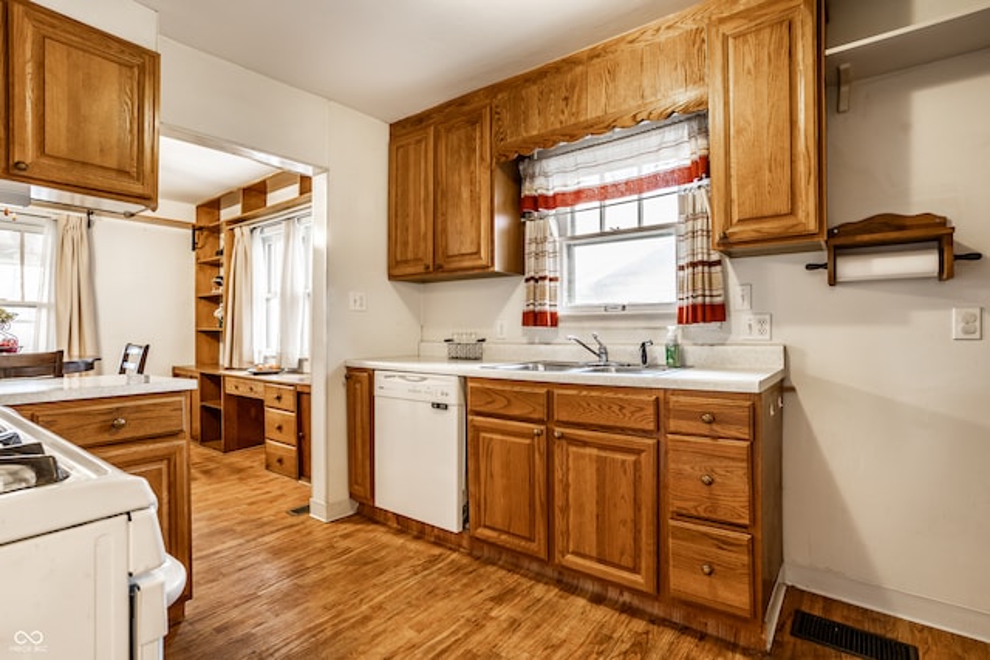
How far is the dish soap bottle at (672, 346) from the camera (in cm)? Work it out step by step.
Edge pixels: (671, 325), (673, 368)
Real size ≈ 20.0 cm
Size in the image = √((673 − 671)² + (368 − 325)²) = 43 px
Focal length ≈ 500 px
Depth = focal length × real size / size in the image = 500 × 20.0 / 43 = 232.6 cm
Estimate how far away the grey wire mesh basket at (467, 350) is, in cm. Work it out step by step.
Edge pixels: (446, 349), (484, 349)
Real size ≈ 23.1 cm
Size in the image = 484 − 446 = 38 px
Depth = focal length × real size / size in the image = 500 × 23.1 / 38 = 303.9 cm
